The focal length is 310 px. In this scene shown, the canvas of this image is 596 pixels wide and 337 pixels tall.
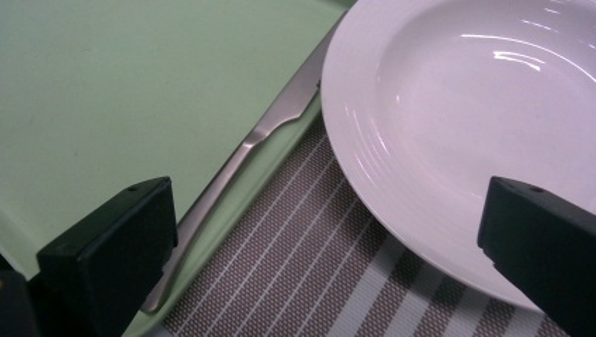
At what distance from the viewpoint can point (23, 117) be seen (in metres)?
0.22

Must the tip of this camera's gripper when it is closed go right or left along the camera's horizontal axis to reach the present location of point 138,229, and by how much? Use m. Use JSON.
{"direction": "left", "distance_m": 0.046}

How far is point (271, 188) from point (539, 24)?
7.68 inches

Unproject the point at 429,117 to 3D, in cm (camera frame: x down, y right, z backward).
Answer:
(-3.1, 7.9, -18.2)

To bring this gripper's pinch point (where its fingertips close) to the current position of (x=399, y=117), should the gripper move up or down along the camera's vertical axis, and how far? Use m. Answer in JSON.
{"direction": "up", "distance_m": 0.037}

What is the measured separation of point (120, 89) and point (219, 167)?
0.344ft

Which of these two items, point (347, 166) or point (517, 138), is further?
point (517, 138)

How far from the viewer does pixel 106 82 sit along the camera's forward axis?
227mm

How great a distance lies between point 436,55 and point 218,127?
0.15 metres

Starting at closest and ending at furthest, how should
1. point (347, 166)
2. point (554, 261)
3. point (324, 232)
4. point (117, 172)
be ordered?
point (554, 261)
point (347, 166)
point (324, 232)
point (117, 172)

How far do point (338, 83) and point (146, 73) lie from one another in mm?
148

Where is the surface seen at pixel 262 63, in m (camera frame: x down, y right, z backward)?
(-0.075, -0.025, -0.219)

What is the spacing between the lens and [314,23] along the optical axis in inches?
9.01

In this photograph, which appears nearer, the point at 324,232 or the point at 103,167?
the point at 324,232

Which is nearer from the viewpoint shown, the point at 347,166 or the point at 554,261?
the point at 554,261

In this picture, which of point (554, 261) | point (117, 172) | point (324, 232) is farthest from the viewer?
point (117, 172)

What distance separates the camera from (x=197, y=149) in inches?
7.77

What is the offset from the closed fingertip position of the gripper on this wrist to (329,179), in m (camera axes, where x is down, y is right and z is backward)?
(0.000, 0.010, -0.070)

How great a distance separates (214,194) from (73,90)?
14.6cm

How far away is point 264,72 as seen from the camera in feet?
0.71

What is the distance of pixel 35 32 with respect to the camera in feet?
0.84

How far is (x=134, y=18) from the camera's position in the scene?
0.816 ft

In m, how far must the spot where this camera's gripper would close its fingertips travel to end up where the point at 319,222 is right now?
0.07

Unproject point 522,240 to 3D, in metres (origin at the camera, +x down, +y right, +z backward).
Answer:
(0.018, 0.056, -0.076)

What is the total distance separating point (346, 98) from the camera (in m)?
0.17

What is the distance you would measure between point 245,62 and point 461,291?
0.645 ft

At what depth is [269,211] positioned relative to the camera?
0.18 m
